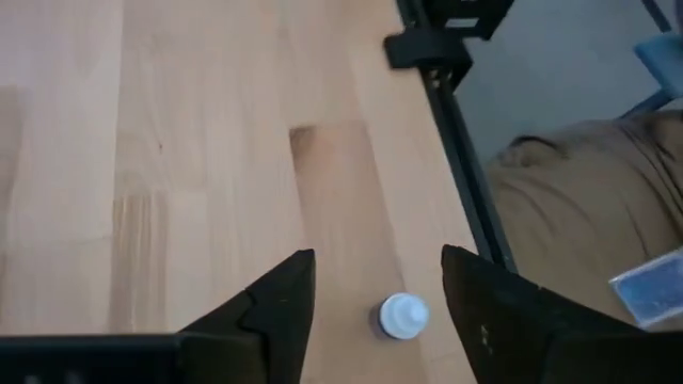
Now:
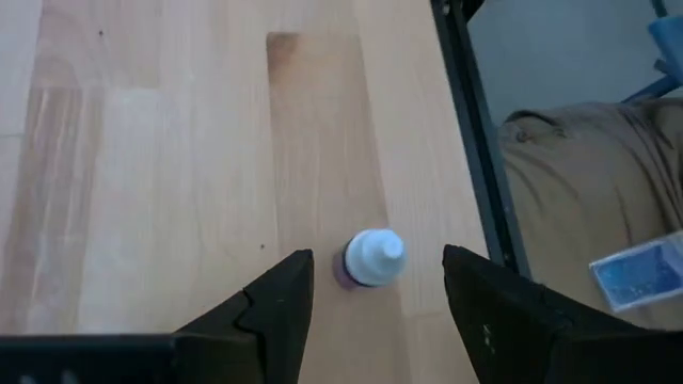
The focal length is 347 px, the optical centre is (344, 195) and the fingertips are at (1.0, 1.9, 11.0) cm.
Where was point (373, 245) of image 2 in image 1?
[402, 309]
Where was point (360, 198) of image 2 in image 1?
[380, 263]
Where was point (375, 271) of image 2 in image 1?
[403, 328]
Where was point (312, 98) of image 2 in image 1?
[331, 180]
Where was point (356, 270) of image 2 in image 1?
[388, 326]
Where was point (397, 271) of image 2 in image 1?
[417, 330]
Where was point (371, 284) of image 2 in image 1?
[400, 337]
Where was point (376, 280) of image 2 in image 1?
[404, 334]
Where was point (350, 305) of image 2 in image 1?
[382, 352]
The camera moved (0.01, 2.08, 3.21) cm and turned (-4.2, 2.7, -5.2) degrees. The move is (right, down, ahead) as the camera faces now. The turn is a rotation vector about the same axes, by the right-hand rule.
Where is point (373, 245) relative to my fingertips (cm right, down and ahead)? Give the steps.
Same point in image 1: (402, 309)
Lens distortion: small
Corrected for the turn = (402, 309) rotated by (4.2, -2.7, 5.2) degrees = (375, 285)
Shift in y = 285 - 245 = 40 px
Pixels from centre = 285 - 195 = 90 px
Depth = (focal length · move down - pixels from centre · move ahead) / shift = (347 · 2.08 - 90 · 3.21) / 40 = (721.76 - 288.9) / 40 = 432.86 / 40 = 10.8 cm
Right of the camera = (x - centre x) · depth / focal length = (373 - 344) · 10.8 / 347 = 0.9 cm
Down from the camera = (y - centre y) · depth / focal length = (245 - 195) · 10.8 / 347 = 1.6 cm
Offset = (right, down, depth) - fingertips = (0.9, 1.6, 10.8) - (1.0, 1.9, 11.0) = (-0.1, -0.3, -0.2) cm
Would closing now pinch that exact spot? yes
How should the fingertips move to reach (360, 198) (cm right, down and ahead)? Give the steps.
Same point in image 1: (380, 263)
Lens distortion: small
Corrected for the turn = (380, 263) rotated by (4.2, -2.7, 5.2) degrees = (358, 239)
Shift in y = 239 - 198 = 41 px
Pixels from centre = 239 - 195 = 44 px
Depth = (focal length · move down - pixels from centre · move ahead) / shift = (347 · 2.08 - 44 · 3.21) / 41 = (721.76 - 141.24) / 41 = 580.52 / 41 = 14.2 cm
Right of the camera = (x - centre x) · depth / focal length = (360 - 344) · 14.2 / 347 = 0.7 cm
Down from the camera = (y - centre y) · depth / focal length = (198 - 195) · 14.2 / 347 = 0.1 cm
Offset = (right, down, depth) - fingertips = (0.7, 0.1, 14.2) - (1.0, 1.9, 11.0) = (-0.3, -1.8, 3.2) cm
Would closing now pinch that exact spot? no
